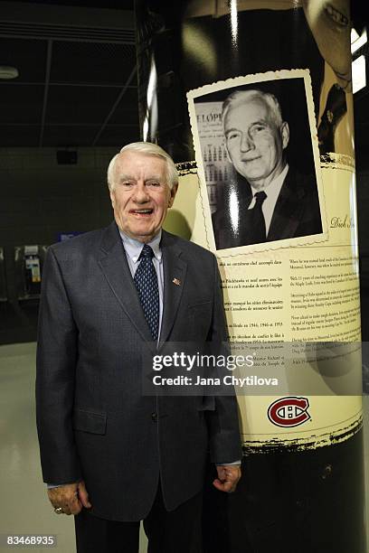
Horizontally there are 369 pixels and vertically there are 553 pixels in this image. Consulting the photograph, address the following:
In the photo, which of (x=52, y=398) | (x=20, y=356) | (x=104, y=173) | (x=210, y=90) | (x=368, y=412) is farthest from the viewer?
(x=104, y=173)

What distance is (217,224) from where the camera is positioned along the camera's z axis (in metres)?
1.55

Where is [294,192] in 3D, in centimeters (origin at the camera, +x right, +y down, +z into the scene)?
(36, -28, 152)

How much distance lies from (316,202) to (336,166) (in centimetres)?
16

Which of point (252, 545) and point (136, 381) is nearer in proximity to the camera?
point (136, 381)

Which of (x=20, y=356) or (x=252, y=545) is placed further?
(x=20, y=356)

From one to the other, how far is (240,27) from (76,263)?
3.03 ft

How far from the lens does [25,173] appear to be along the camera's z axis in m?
7.98

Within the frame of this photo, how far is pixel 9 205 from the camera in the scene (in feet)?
26.0

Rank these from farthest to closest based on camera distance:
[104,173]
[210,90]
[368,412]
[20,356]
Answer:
1. [104,173]
2. [20,356]
3. [368,412]
4. [210,90]

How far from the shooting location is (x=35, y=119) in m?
6.15

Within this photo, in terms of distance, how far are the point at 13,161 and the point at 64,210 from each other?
117 centimetres

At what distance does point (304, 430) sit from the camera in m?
1.57

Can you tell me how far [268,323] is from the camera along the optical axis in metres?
1.54

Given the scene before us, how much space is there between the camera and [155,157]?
130 cm

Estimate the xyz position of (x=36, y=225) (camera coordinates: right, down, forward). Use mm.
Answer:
(-2607, -901, 8125)

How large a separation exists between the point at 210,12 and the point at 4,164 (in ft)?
23.6

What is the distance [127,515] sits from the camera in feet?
4.29

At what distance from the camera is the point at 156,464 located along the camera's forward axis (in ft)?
4.27

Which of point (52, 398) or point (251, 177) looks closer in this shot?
point (52, 398)

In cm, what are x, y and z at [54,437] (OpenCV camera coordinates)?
(-36, 45, 127)

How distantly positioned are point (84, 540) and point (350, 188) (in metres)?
1.45

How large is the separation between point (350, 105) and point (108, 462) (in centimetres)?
146
